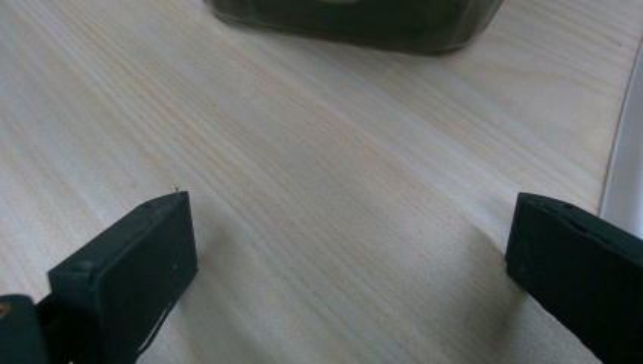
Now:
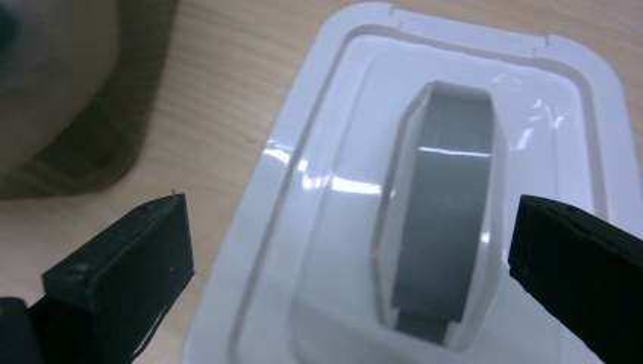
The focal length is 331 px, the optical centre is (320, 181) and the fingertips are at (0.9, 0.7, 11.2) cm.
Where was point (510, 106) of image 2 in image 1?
out of view
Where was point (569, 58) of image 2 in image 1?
out of view
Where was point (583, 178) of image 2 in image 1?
out of view
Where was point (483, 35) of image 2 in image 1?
out of view
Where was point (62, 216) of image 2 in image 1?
[397, 71]
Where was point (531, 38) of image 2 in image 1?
out of view
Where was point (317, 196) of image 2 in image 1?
out of view
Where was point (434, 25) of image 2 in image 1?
out of view
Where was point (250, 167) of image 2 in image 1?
[626, 71]
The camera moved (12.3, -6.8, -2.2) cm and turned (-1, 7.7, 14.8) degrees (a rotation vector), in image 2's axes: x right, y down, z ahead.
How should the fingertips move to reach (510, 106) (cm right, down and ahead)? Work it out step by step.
In image 1: out of view, so can't triangulate
Depth ~ 18.1 cm
Right of the camera = (x - centre x) * depth / focal length = (510 - 320) * 18.1 / 331 = 10.4 cm
Down from the camera = (y - centre y) * depth / focal length = (106 - 181) * 18.1 / 331 = -4.1 cm
From the fingertips = (right, down, depth) - fingertips = (10.4, -4.1, 18.1) - (0.9, 0.7, 11.2) = (9.5, -4.8, 6.9) cm
Between the fingers? no
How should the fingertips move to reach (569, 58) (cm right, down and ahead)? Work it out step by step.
In image 1: out of view, so can't triangulate
Depth ~ 18.9 cm
Right of the camera ~ 14.4 cm
Down from the camera ~ -7.1 cm
From the fingertips = (right, down, depth) - fingertips = (14.4, -7.1, 18.9) - (0.9, 0.7, 11.2) = (13.5, -7.8, 7.7) cm
Between the fingers? no
